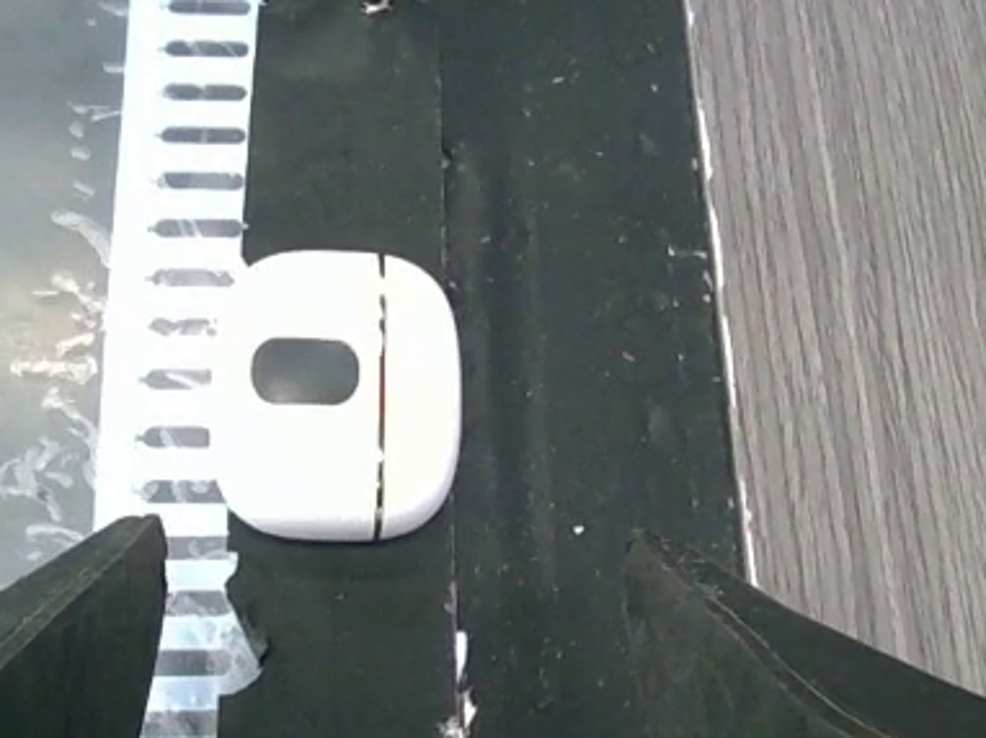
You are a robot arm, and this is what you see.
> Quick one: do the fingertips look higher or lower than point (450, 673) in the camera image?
higher
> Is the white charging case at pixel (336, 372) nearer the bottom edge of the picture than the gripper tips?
no
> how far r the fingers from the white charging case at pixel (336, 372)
1.5 inches
